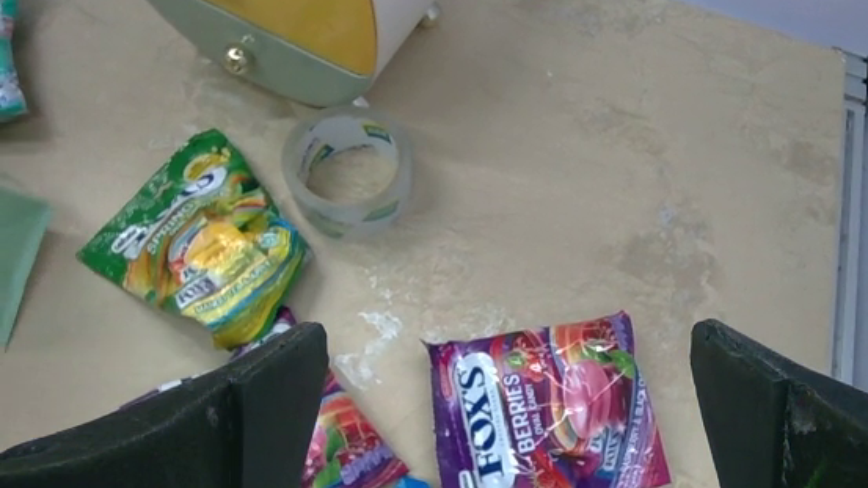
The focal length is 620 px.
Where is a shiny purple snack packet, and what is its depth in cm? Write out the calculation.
Position in the image: (548, 415)
Edges: (435, 446), (652, 410)
Span in the image = sqrt((652 - 435)^2 + (446 - 410)^2) = 220 px
Actual span: about 14.7 cm
Distance from the camera = focal length * actual span / span in the image = 620 * 14.7 / 220 = 41.4 cm
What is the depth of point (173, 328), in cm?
43.9
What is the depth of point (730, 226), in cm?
53.2
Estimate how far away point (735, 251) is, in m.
0.524
